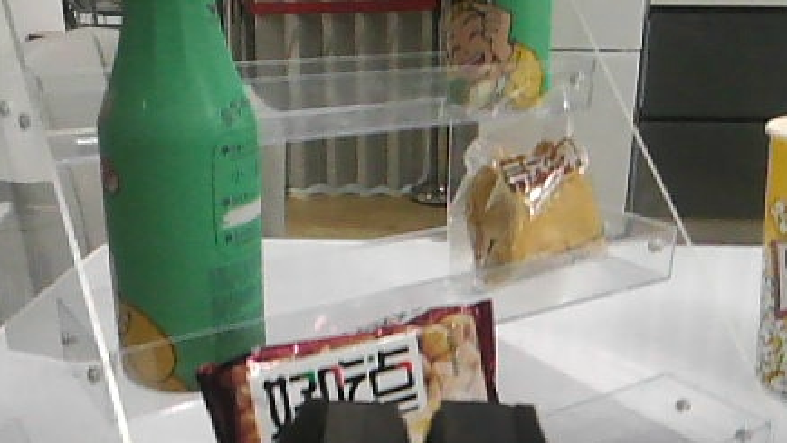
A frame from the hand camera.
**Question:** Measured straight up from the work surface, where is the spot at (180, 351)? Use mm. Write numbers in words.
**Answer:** One hundred twenty-four millimetres.

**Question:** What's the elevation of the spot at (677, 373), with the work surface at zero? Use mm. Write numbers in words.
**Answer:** Zero millimetres.

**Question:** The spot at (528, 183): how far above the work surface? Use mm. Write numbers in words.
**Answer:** One hundred sixty-five millimetres.

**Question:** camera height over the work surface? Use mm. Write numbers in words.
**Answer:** Two hundred eighty millimetres.

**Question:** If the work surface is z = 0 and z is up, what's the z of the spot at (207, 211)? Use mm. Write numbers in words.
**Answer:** One hundred eighty-two millimetres.

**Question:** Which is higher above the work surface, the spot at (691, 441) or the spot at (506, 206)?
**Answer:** The spot at (506, 206).

